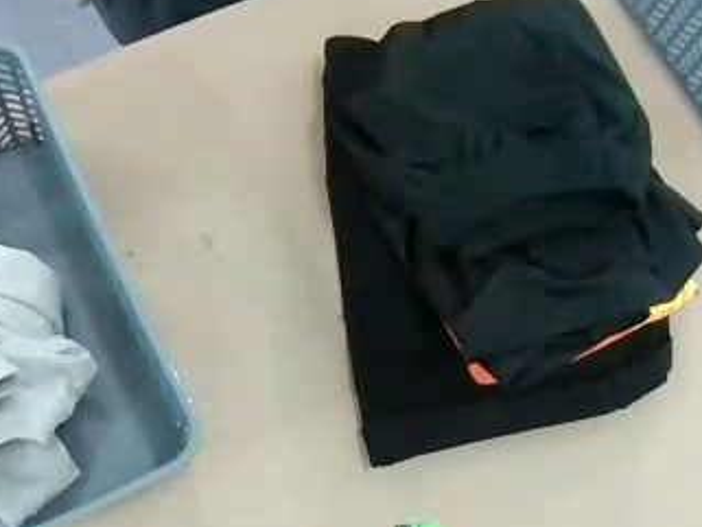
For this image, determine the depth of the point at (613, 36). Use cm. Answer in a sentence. From the viewpoint of this photo, the point at (613, 36) is 71.2 centimetres away.
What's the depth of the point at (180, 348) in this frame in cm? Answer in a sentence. Looking through the camera, the point at (180, 348) is about 55.2 centimetres away.
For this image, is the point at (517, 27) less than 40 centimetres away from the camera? No
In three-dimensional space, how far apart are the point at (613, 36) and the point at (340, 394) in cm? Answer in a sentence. The vector from the point at (613, 36) to the point at (340, 394) has a length of 43.3 centimetres.
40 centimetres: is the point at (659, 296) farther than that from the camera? Yes
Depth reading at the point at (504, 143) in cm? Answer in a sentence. Looking through the camera, the point at (504, 143) is about 52.3 centimetres away.
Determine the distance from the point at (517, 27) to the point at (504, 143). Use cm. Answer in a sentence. Measured point to point, the point at (517, 27) and the point at (504, 143) are 9.1 centimetres apart.
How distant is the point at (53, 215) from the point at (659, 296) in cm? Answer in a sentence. The vector from the point at (659, 296) to the point at (53, 215) has a length of 44.0 centimetres.
